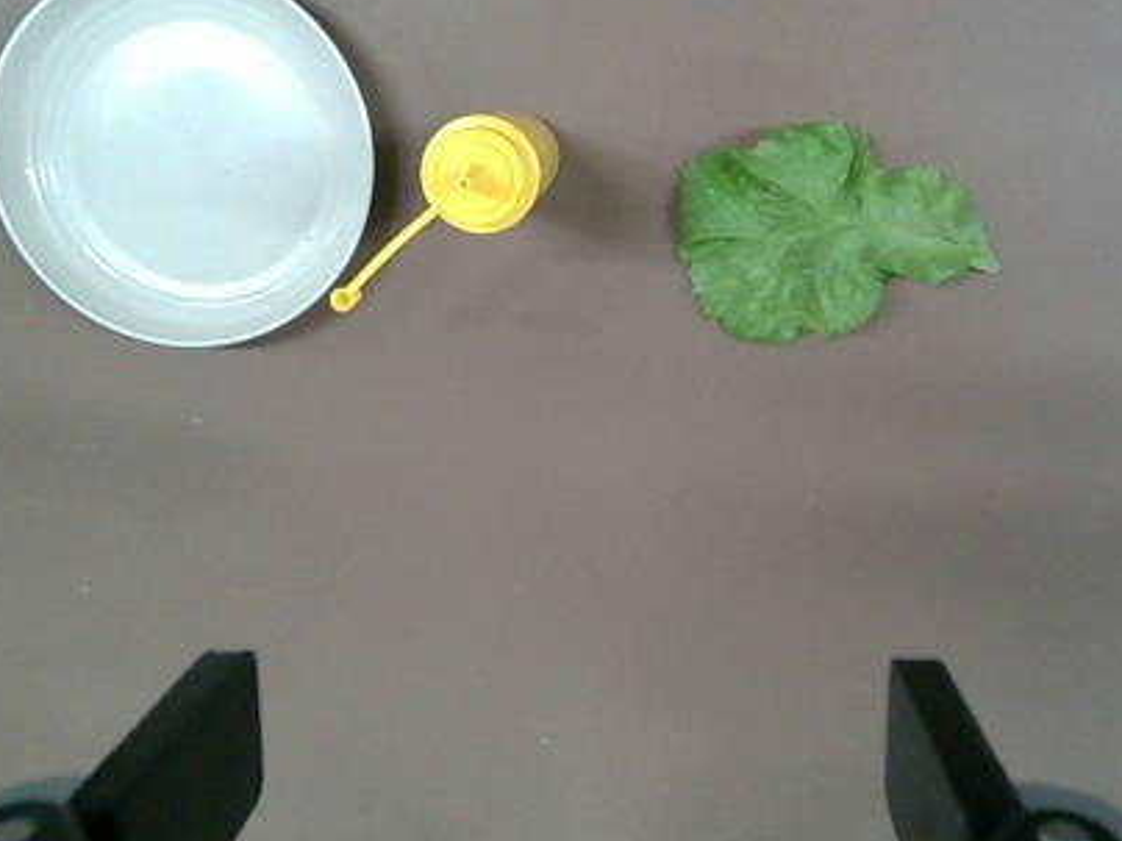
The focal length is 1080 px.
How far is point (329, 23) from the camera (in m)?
0.557
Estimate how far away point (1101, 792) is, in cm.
63.2
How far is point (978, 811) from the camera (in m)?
0.113
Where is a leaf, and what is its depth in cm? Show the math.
Location: (798, 226)
Edge pixels: (689, 271), (959, 184)
Size in the image = sqrt((959 - 689)**2 + (271 - 184)**2) = 284 px
Real size ~ 14.9 cm
Depth = focal length * real size / size in the image = 1080 * 14.9 / 284 = 56.7 cm
